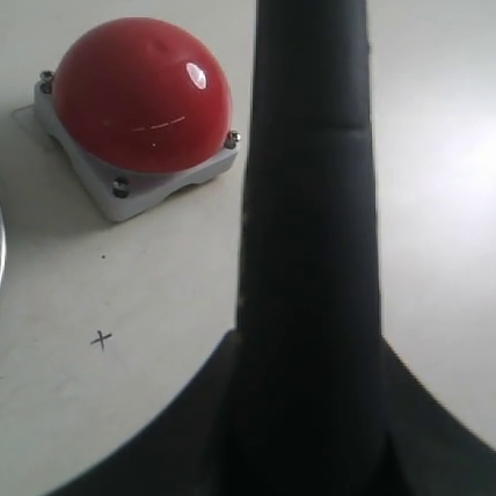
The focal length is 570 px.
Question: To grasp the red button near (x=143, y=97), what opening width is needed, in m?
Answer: Somewhere near 0.086 meters.

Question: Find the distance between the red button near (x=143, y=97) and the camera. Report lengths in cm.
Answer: Depth: 27.5 centimeters.

